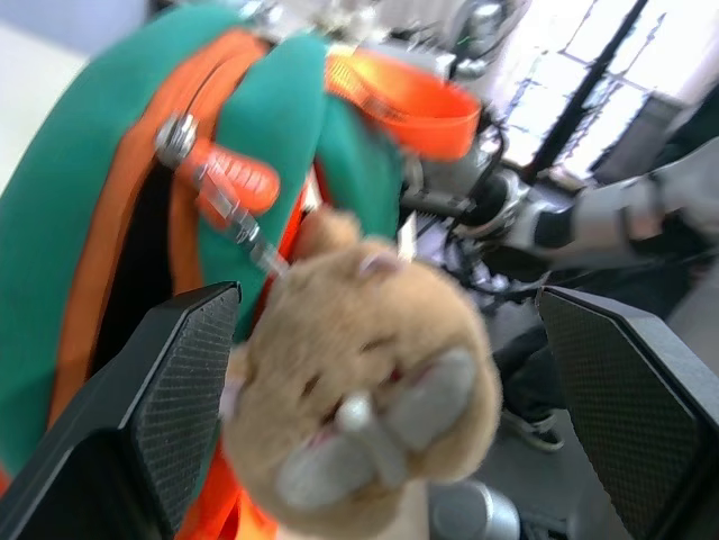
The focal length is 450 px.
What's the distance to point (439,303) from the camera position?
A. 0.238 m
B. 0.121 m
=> B
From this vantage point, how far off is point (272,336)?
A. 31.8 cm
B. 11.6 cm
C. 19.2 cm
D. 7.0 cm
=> B
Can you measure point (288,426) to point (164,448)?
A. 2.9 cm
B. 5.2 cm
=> B
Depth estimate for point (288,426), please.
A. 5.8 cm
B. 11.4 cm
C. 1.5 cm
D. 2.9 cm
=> B
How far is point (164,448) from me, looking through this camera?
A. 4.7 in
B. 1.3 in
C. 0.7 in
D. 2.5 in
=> D
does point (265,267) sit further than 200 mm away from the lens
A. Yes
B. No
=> B
